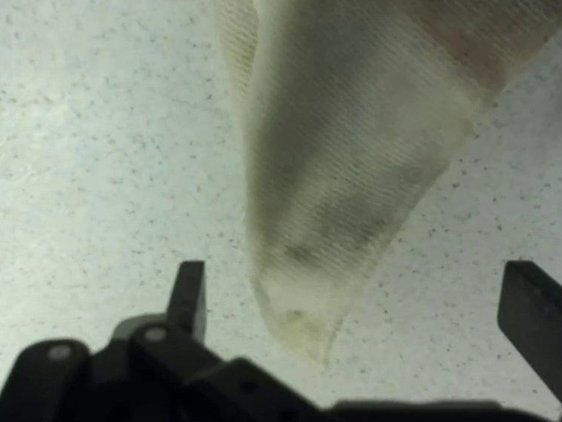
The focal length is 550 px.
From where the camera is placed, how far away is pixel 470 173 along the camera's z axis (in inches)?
8.66

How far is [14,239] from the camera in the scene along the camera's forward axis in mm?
224

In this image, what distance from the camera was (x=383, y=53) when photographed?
0.16m

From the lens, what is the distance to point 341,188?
175 millimetres

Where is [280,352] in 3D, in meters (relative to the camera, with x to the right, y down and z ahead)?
(0.000, 0.066, 0.259)

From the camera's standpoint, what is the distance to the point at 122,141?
20.7 centimetres

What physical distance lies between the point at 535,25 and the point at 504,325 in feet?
0.28

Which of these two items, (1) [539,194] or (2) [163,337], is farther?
(1) [539,194]

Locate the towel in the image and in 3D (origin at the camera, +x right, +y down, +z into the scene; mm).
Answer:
(354, 110), at (22, -30, 168)

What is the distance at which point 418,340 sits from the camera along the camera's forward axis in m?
0.26

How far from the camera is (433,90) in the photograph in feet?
0.54

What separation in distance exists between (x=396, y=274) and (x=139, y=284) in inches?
4.40

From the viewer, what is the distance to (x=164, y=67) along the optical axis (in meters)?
0.20

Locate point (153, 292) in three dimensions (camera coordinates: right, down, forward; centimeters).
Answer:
(-5.7, 3.6, 24.0)

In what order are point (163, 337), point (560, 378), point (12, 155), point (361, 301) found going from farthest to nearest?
point (361, 301) → point (12, 155) → point (560, 378) → point (163, 337)

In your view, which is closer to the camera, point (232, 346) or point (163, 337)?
point (163, 337)

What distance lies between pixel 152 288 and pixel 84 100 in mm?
86

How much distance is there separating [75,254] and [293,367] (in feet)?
0.37
